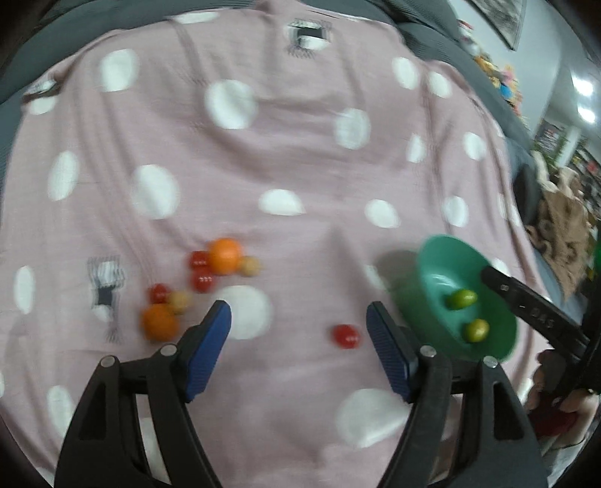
how far is point (201,405) from point (279,346) in real life
(Unit: mm)
approx. 106 mm
how far is point (207,361) from point (396,207) in real life
(Unit: mm)
approx. 449 mm
how far is point (372,107) from point (139,247) in real life
(Unit: mm)
approx. 404 mm
So how far away from us is point (207,361) in this picture (mm)?
approx. 79 mm
Quick one: depth of point (279,346) (mm)?
approx. 230 mm
Depth check: is point (396,207) in front of point (139,247) from the camera's point of view?
no
How much farther from the viewer is point (194,273) than point (201,405) (mm)?
approx. 86 mm
What's the depth of point (372,107) in this frame (mm)?
approx. 326 mm
